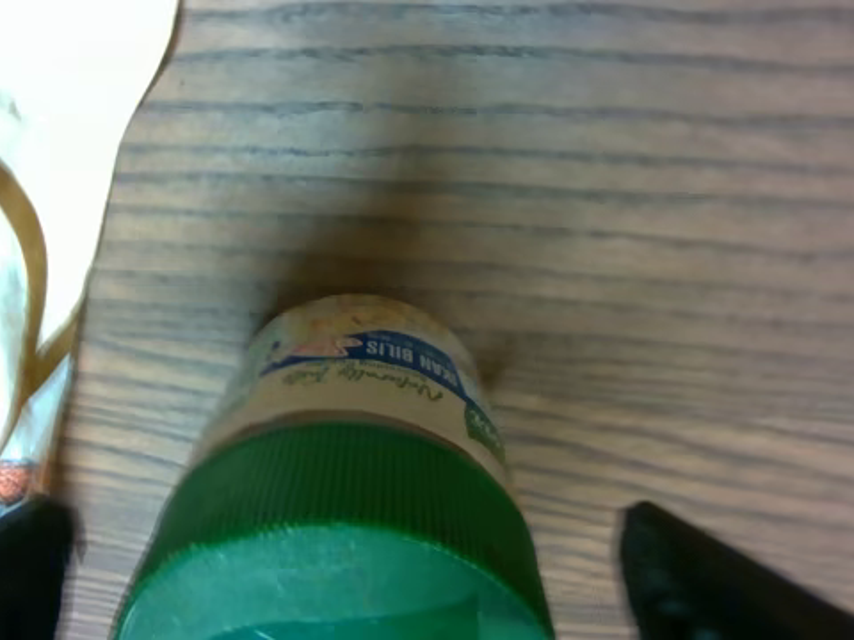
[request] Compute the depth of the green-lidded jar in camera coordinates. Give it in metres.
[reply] Looks like 0.078 m.
